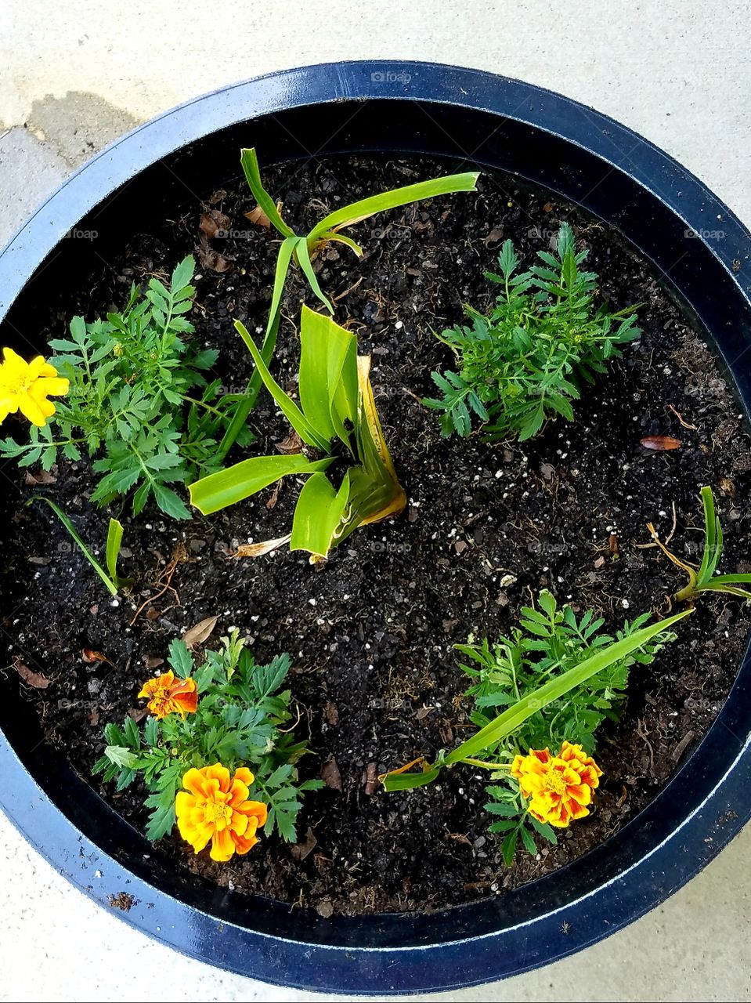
Operator: Can the hand, opened 2 cm, get around the yellow marigold flower seen at (218, 812)? Reply YES or NO.
Robot: NO
Operator: Hey, how wide's the dried brown leaf seen at (261, 548)?
Robot: 0.7 cm
Operator: Guess the length of the small twig in soil seen at (167, 584).
Robot: 5.5 cm
Operator: How far does the dried brown leaf seen at (261, 548) extend at its longest?
Robot: 3.8 cm
Operator: distance from camera to the dried brown leaf seen at (261, 548)?
Robot: 72.7 cm
